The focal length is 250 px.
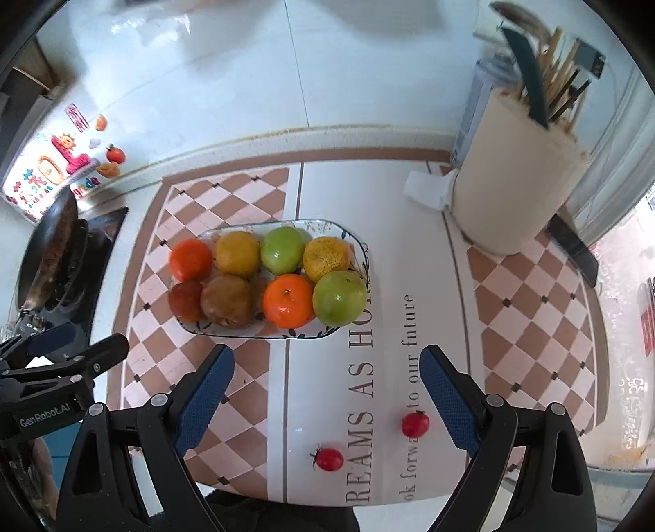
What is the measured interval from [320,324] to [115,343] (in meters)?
0.213

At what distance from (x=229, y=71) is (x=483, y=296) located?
0.499 meters

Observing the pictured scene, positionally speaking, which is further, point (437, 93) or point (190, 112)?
point (190, 112)

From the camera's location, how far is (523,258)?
0.307 meters

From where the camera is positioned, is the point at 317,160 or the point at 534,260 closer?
the point at 534,260

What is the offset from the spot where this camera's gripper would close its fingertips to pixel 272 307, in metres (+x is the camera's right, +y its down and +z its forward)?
(-0.057, -0.006, 0.133)

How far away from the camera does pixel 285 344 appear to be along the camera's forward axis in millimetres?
298

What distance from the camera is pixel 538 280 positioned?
0.953 ft

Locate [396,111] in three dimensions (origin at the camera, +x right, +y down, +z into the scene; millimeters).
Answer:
(121, -284, 351)

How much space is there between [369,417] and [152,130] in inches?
23.63

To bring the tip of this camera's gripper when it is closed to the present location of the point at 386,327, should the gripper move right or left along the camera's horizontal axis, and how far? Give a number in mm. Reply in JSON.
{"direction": "right", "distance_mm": 72}

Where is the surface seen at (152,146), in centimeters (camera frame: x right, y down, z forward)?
(-35.9, -27.3, 38.1)

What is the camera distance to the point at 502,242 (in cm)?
28.9

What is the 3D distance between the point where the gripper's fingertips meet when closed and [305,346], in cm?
17.4

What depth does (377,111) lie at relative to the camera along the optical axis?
35.7 cm

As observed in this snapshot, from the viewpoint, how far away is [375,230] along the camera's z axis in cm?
34.9

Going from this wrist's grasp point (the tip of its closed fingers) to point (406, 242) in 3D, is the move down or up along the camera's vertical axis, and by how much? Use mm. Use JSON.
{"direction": "up", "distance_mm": 86}

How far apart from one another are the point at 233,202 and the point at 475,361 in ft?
1.431

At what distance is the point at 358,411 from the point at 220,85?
1.662 feet

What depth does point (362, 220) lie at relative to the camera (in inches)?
14.05

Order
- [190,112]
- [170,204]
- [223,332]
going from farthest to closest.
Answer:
[170,204] > [190,112] > [223,332]

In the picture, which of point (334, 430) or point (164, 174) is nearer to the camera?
point (334, 430)

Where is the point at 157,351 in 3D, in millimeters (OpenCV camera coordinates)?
(-251, 110, 306)

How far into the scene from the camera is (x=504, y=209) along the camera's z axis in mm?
247

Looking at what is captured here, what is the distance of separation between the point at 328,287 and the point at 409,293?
0.399 ft

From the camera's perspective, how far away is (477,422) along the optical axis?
2.33 inches

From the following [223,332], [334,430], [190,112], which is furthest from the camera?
[190,112]
